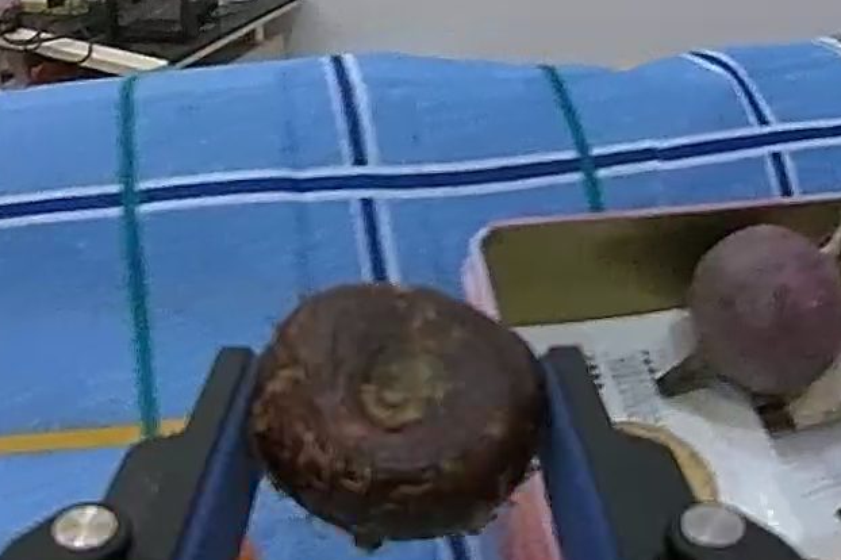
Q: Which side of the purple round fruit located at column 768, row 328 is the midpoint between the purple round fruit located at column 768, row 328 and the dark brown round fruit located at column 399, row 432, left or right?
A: left
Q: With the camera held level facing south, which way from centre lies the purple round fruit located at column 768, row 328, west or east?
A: west
